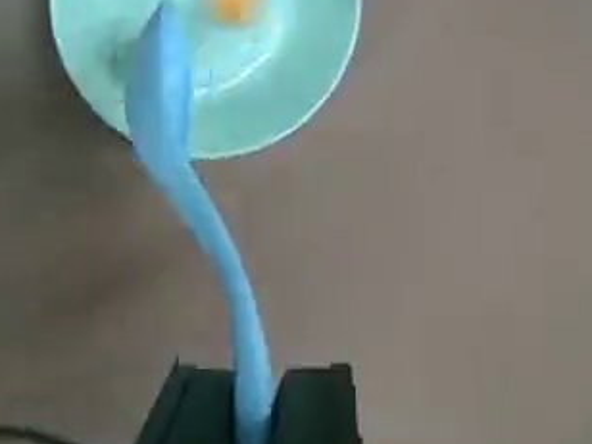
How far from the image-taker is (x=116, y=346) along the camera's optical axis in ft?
1.184

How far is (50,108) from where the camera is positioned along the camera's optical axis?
1.025 feet

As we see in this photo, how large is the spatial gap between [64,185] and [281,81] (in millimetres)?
105

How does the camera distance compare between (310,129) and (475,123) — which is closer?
(310,129)

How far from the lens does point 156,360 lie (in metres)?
0.371

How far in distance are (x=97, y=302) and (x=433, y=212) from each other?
17.7cm

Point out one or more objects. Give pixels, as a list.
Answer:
- blue spoon (193,189)

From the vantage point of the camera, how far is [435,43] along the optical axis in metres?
0.364

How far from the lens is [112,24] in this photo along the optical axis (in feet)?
0.988

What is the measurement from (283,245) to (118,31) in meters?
0.132

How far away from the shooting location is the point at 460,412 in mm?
453

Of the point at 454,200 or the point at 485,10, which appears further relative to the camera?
the point at 454,200

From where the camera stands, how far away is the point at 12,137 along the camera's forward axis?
0.311 m

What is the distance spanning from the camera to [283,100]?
1.023ft

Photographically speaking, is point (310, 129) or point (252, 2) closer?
point (252, 2)

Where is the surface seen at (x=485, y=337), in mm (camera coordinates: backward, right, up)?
(-440, 111, -67)

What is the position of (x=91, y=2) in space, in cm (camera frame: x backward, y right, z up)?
(-29.2, -8.2, 8.7)

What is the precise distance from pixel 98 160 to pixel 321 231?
11.6 cm
